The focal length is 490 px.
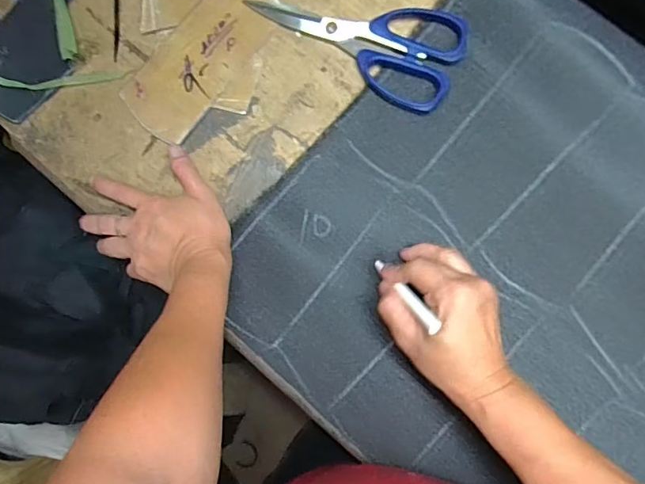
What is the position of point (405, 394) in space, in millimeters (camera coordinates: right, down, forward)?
(67, 127, 409)

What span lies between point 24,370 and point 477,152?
1.890 feet

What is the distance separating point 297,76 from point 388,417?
0.990 ft

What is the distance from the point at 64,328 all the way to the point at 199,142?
309 millimetres

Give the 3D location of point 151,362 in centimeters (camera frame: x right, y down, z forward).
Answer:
(-9.8, 6.9, 26.8)

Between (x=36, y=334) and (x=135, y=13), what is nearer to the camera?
(x=135, y=13)

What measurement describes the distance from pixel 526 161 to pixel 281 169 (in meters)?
0.200

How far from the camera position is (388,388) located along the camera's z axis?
41.0 cm

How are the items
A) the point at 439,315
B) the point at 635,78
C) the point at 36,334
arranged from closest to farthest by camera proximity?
the point at 439,315 < the point at 635,78 < the point at 36,334

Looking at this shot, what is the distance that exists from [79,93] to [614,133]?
0.450 m

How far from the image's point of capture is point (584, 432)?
15.91 inches

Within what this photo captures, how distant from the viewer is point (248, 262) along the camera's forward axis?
41.6cm

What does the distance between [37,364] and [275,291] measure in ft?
1.227

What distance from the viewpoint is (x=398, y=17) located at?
434 millimetres

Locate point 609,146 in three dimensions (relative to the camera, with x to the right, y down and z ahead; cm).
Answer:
(21.9, -7.2, 41.4)

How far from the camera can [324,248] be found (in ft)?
1.377

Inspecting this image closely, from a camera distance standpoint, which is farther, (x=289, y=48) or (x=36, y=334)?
(x=36, y=334)

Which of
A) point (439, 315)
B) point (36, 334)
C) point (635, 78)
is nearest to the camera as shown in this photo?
point (439, 315)

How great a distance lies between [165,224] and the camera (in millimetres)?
397

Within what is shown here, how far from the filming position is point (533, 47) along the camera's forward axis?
41.7 centimetres

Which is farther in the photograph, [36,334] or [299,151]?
[36,334]

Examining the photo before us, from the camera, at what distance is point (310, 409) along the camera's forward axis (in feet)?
1.351

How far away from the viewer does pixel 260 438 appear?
115.5cm
